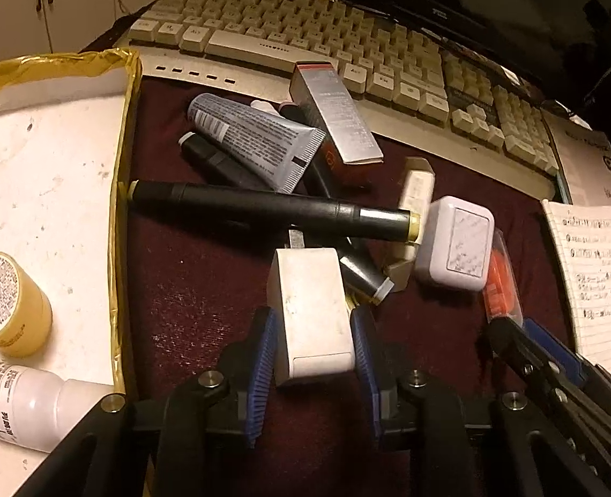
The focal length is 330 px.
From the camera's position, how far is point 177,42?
21.0 centimetres

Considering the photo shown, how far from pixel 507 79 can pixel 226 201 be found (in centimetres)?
35.7

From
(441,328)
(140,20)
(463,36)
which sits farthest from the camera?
(463,36)

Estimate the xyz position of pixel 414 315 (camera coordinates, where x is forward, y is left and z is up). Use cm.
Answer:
(16.8, -5.8, -3.6)

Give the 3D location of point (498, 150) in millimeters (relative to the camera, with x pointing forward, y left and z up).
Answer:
(259, -179, 89)

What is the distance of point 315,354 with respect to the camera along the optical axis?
0.351ft

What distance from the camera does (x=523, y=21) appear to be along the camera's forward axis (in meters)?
0.235

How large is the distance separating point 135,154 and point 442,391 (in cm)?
19.7

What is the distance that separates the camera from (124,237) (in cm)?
14.0

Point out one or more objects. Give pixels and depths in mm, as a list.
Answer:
- cream keyboard [302,24]: 244 mm
- grey squeeze tube [253,136]: 165 mm
- dark red cloth [200,281]: 152 mm
- silver carton [336,115]: 189 mm
- long black marker [264,204]: 146 mm
- white rectangular plug block [310,308]: 114 mm

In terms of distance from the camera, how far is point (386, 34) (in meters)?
0.259

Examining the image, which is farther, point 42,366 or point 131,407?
point 42,366

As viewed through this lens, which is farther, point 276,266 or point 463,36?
point 463,36

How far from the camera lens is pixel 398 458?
5.07 inches

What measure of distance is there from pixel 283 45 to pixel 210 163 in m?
0.128

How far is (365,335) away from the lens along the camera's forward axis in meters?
0.104

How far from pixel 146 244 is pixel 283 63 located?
0.534ft

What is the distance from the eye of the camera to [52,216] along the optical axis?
14.4 centimetres
